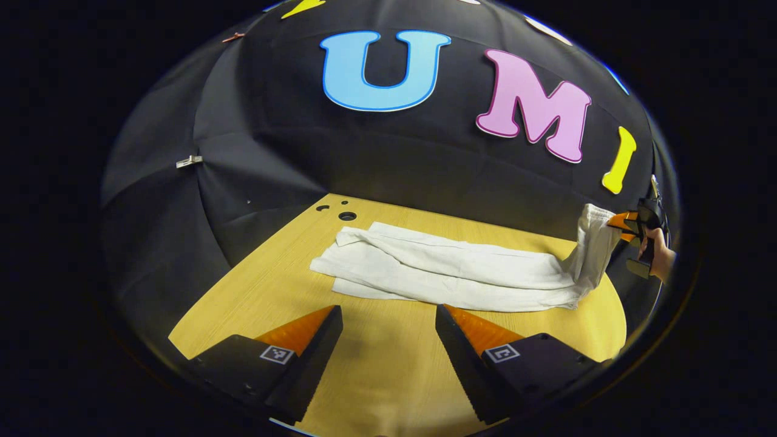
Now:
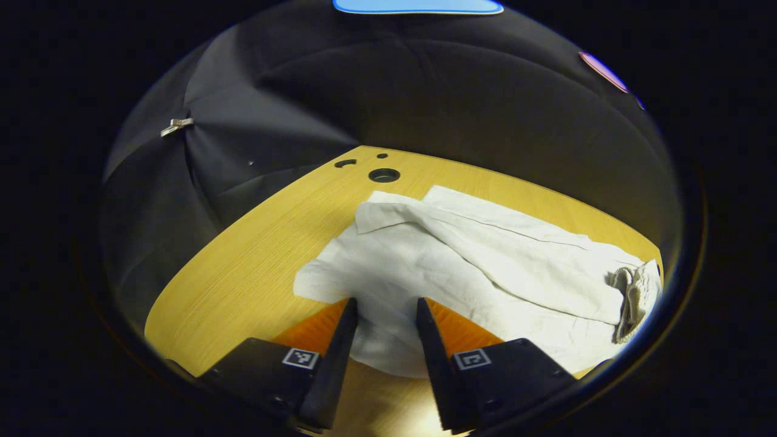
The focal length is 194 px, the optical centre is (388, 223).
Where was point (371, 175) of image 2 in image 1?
[340, 216]
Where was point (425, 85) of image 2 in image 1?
[370, 162]
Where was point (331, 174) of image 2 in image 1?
[315, 216]
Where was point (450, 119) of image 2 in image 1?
[384, 181]
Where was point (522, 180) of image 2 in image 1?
[431, 212]
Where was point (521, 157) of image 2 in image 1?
[427, 199]
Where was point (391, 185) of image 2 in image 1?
[352, 222]
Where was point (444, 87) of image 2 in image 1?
[381, 163]
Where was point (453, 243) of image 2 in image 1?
[382, 246]
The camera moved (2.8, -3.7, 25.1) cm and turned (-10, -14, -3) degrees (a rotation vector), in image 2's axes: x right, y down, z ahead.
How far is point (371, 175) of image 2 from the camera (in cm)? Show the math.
In image 1: (340, 216)
Lens distortion: too large to triangulate
Estimated depth ≈ 31.8 cm
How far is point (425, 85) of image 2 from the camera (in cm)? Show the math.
In image 1: (370, 162)
Lens distortion: too large to triangulate
Estimated depth ≈ 23.5 cm
